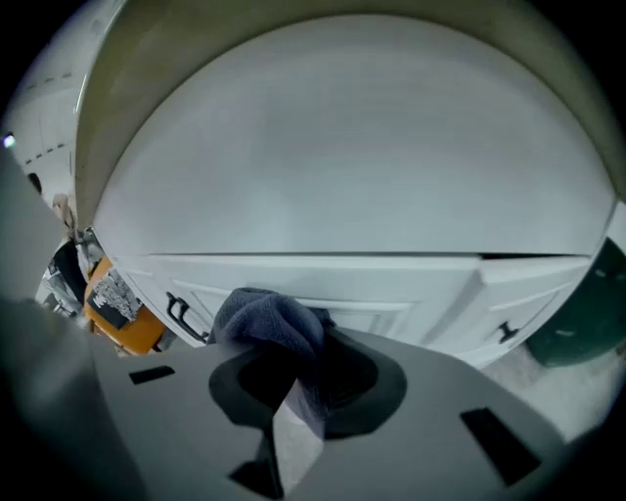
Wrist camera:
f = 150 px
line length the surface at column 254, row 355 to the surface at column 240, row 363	1.0 centimetres
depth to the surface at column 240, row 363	5.6 centimetres
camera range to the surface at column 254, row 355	6.5 centimetres
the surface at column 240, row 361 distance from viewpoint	5.7 centimetres
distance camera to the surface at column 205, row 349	6.1 centimetres
